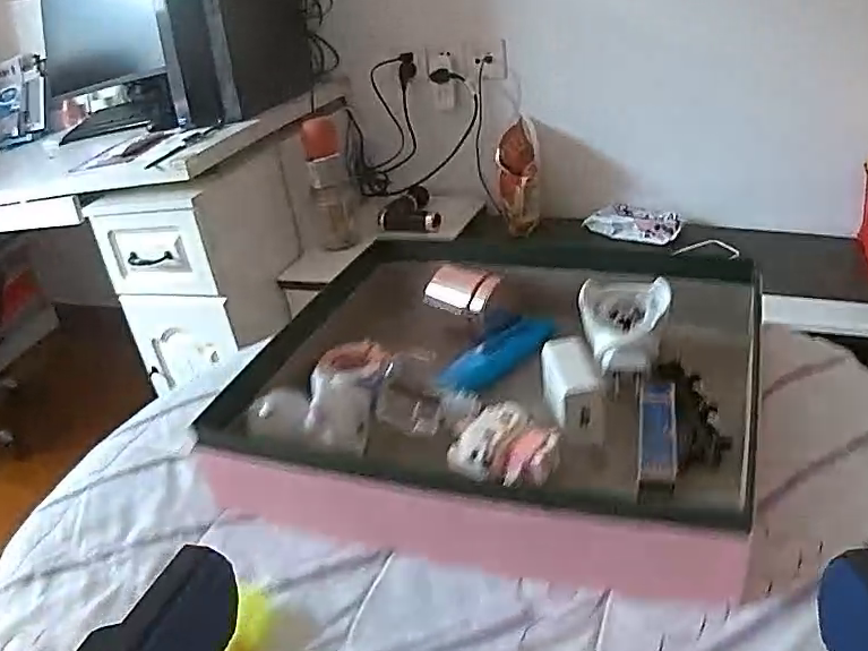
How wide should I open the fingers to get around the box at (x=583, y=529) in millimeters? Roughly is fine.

296 mm

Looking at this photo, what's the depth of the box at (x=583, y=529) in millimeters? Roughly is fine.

286 mm

